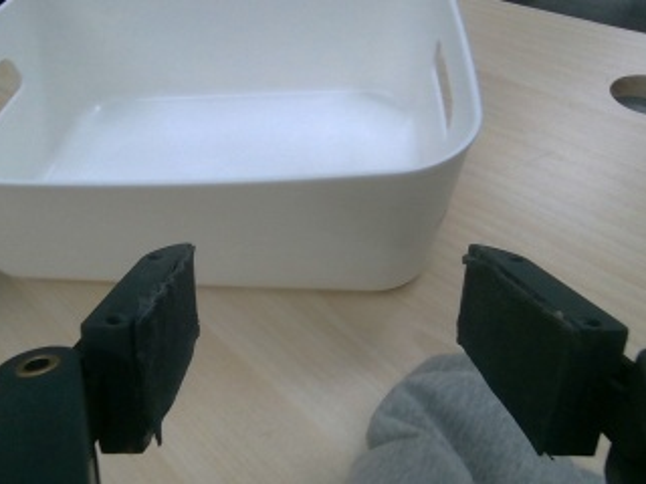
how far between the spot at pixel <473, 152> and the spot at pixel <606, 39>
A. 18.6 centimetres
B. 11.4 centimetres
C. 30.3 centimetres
A
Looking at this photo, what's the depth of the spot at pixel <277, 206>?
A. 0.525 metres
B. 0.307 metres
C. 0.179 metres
C
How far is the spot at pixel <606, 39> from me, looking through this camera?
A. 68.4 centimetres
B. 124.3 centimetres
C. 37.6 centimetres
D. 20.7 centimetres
C
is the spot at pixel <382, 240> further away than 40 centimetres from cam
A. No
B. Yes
A
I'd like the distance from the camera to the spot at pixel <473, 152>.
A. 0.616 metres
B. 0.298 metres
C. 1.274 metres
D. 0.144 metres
B
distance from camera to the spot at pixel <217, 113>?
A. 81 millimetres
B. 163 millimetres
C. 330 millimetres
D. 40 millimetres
C
